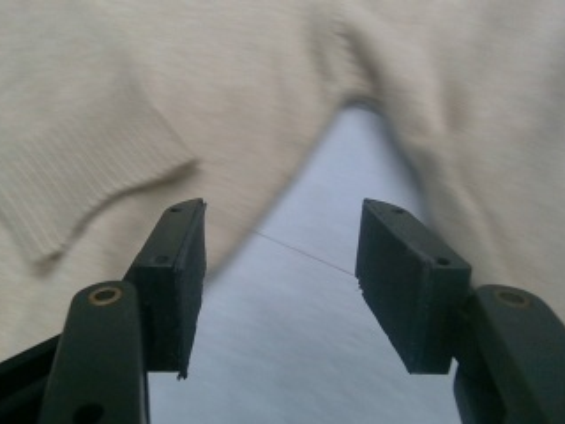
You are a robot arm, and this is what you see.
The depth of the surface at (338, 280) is 0.158 meters.
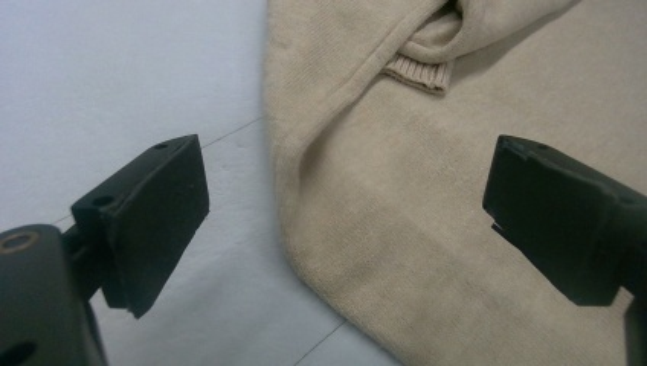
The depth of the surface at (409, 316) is 0.113 meters.
